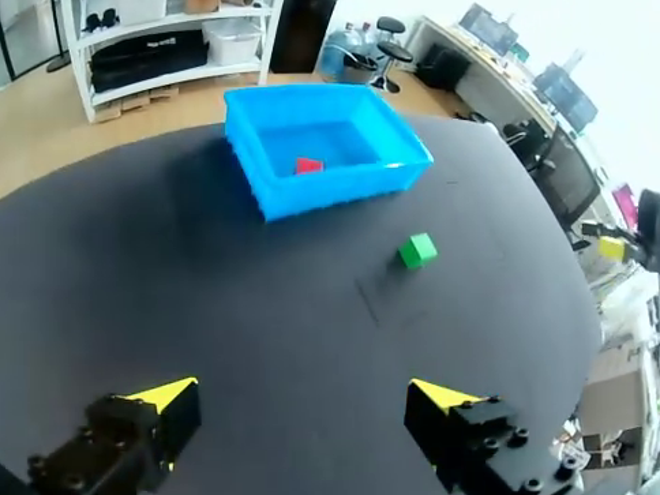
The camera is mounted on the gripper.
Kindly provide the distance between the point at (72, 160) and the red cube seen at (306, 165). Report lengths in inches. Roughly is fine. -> 57 inches
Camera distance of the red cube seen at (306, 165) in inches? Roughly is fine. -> 13 inches
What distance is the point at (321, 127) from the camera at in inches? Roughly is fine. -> 16 inches
